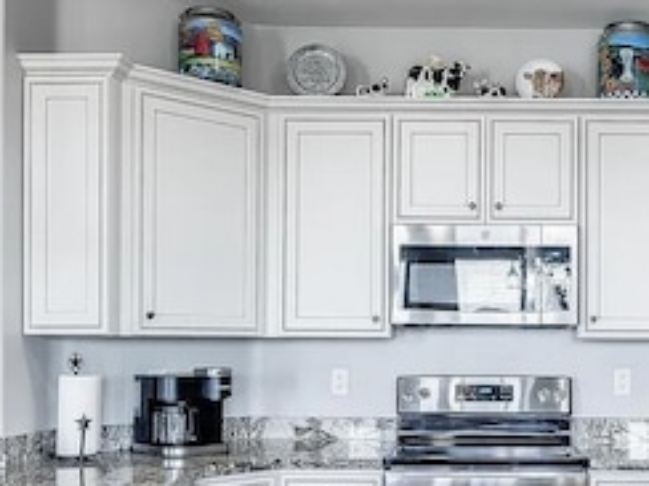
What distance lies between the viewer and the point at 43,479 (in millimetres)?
2735

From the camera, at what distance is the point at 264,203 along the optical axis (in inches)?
140

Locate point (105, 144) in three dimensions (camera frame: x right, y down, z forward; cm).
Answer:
(-74, -33, 321)

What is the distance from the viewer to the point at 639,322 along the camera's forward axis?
128 inches

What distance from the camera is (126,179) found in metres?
3.27

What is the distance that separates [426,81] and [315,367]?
1307mm

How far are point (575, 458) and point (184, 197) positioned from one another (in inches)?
69.8

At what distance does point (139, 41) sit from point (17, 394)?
147 centimetres

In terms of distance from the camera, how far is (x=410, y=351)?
3649 mm

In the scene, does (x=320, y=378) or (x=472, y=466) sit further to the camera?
(x=320, y=378)

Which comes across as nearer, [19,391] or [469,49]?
[19,391]

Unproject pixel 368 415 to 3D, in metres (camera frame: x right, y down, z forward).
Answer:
(0.20, 0.76, 3.64)

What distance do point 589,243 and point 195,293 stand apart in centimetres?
156

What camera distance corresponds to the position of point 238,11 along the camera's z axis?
3.80m

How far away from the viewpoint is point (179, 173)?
3368 millimetres

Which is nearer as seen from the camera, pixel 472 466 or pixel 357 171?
pixel 472 466

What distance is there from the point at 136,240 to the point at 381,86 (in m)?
1.21

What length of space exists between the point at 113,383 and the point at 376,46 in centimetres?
182

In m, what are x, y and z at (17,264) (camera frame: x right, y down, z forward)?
(-1.04, 0.09, 3.19)

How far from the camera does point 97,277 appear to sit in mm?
3169

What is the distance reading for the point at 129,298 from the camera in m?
3.23
